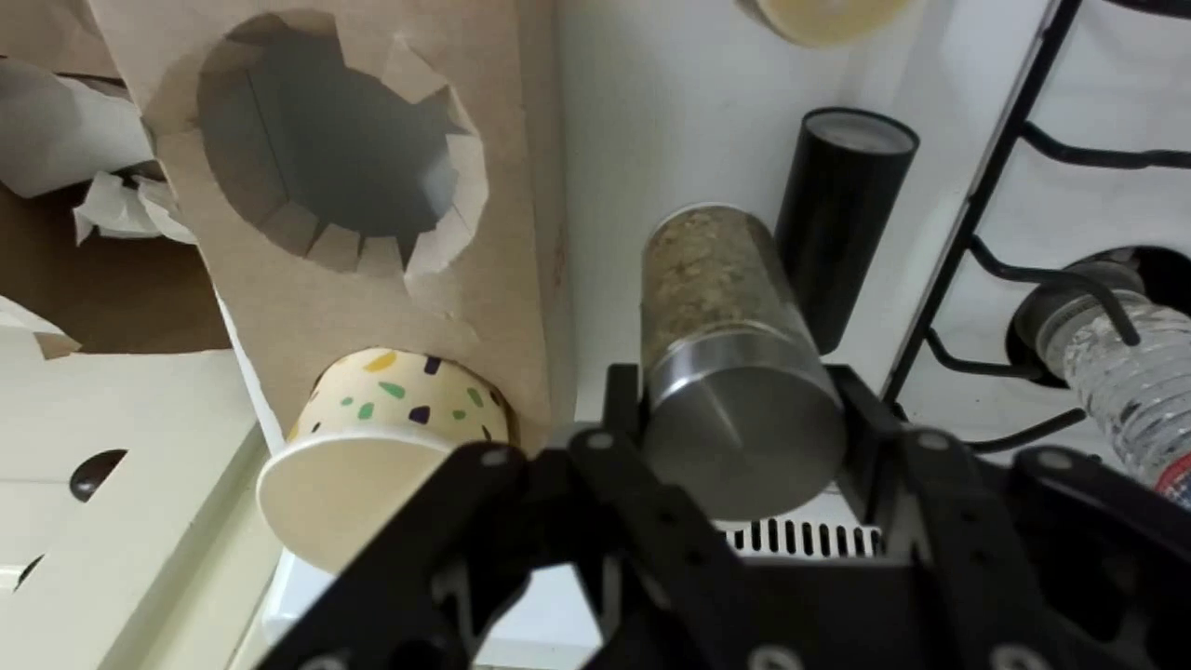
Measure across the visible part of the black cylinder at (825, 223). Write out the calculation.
Actual span ≈ 3.9 cm
Edge pixels: (782, 206), (877, 245)
Apparent span = √((877 − 782)² + (245 − 206)²) = 103 px
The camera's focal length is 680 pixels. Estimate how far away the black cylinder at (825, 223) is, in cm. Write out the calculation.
Depth = focal length × actual span ÷ apparent span = 680 × 3.9 ÷ 103 = 25.7 cm
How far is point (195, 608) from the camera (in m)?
0.52
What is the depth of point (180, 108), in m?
0.19
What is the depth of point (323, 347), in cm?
24.3
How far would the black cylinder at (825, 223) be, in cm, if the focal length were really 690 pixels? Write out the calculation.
Depth = focal length × actual span ÷ apparent span = 690 × 3.9 ÷ 103 = 26.1 cm
